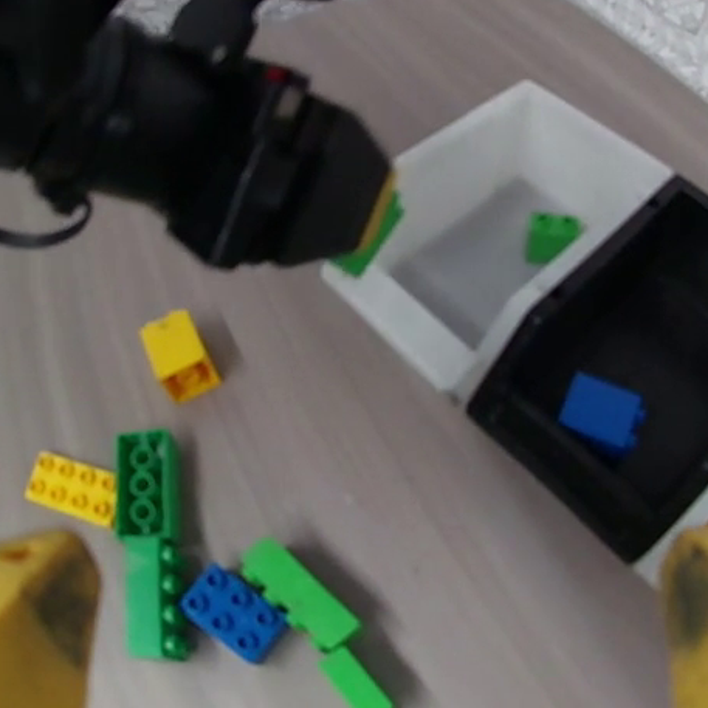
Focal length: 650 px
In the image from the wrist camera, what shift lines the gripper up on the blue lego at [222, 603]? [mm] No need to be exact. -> left by 83; down by 191
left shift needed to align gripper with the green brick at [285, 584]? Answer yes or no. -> Yes
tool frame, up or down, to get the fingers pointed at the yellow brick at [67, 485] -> down
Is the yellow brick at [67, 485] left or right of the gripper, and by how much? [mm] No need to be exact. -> left by 189
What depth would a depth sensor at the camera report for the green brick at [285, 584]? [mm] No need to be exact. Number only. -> 273
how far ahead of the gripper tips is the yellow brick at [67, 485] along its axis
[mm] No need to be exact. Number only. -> 173
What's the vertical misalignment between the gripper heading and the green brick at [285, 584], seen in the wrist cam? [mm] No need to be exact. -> down by 175
